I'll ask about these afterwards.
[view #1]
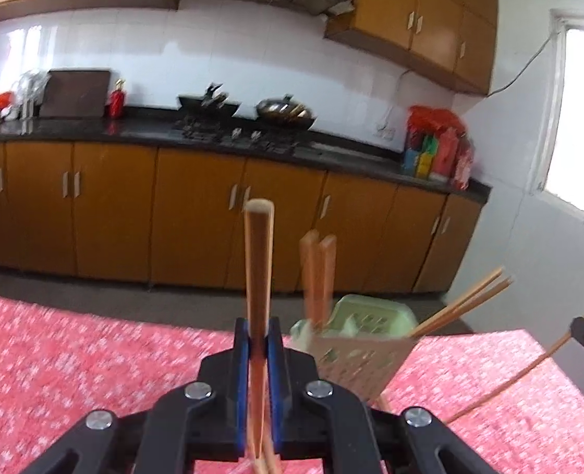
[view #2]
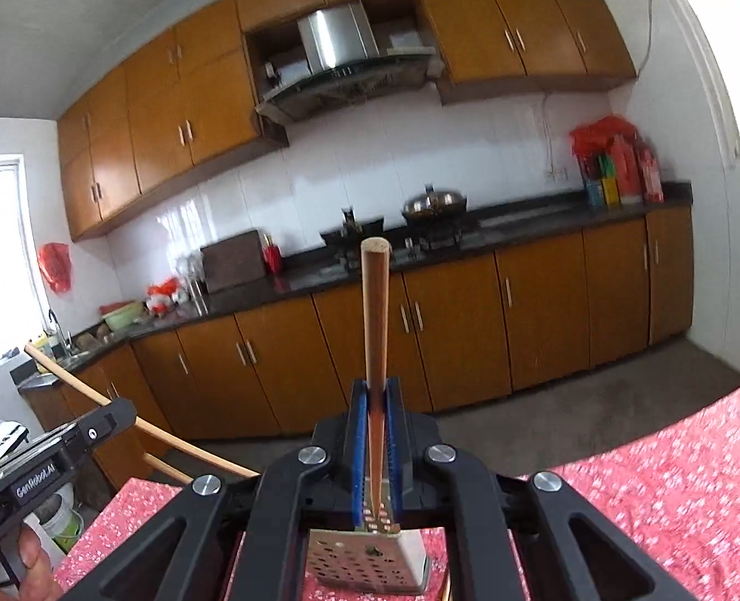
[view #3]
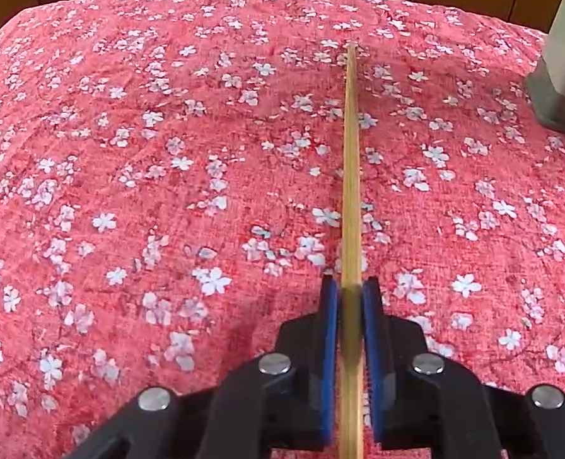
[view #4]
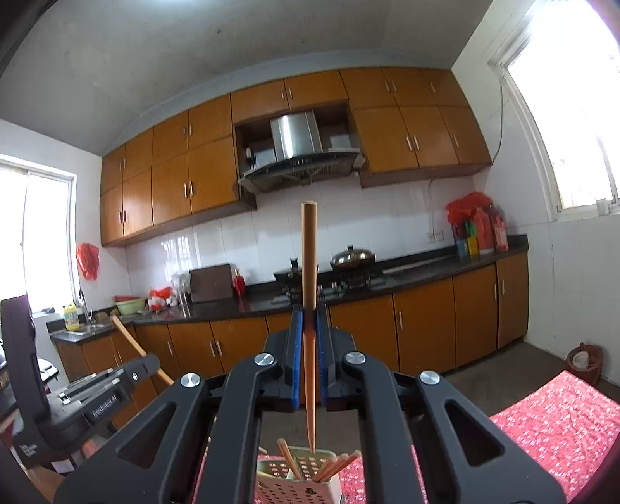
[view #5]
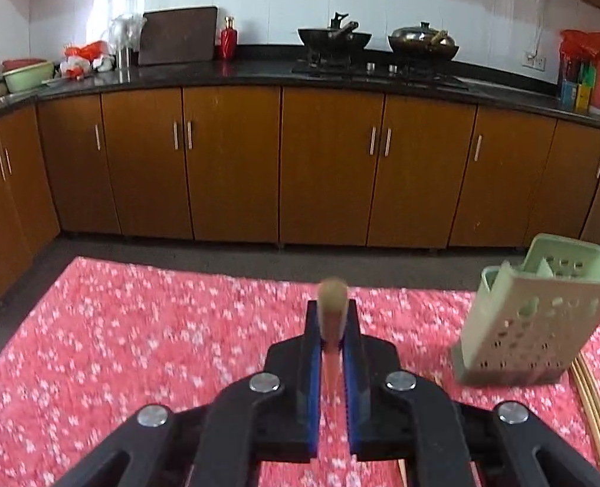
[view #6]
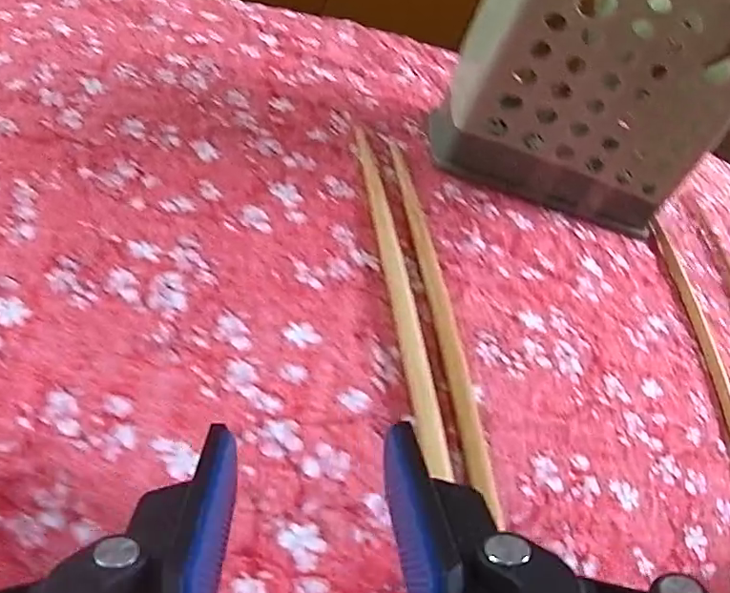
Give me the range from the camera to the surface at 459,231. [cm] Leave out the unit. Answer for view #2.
145.0

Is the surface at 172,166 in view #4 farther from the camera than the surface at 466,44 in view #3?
Yep

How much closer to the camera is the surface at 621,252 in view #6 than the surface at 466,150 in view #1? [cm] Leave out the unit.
144.7

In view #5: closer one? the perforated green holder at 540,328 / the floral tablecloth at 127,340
perforated green holder

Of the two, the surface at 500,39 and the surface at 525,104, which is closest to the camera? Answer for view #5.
surface at 525,104

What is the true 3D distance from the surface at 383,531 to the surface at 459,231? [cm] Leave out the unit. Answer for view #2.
138.1

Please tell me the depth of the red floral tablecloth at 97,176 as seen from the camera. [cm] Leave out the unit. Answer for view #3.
16.2

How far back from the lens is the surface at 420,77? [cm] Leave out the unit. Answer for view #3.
19.7

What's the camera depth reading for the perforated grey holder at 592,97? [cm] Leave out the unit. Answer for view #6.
22.8

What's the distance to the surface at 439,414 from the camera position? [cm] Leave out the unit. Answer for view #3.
6.3

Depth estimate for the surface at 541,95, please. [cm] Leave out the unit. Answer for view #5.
149.7

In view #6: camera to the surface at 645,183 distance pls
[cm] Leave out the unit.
26.1

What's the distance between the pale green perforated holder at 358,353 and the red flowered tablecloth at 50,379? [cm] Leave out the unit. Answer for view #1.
34.8

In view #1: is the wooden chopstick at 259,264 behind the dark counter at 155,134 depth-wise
Nope

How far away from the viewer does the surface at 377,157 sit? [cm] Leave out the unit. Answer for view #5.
131.1

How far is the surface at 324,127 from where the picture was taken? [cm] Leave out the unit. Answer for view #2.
167.2

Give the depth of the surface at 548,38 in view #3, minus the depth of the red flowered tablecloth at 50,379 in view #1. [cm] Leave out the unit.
-10.0

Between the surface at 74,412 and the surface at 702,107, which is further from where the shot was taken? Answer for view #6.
surface at 702,107

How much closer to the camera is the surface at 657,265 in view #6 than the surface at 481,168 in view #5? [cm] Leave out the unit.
103.5

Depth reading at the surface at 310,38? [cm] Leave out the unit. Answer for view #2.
127.5

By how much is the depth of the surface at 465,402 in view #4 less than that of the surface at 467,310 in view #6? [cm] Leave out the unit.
15.7

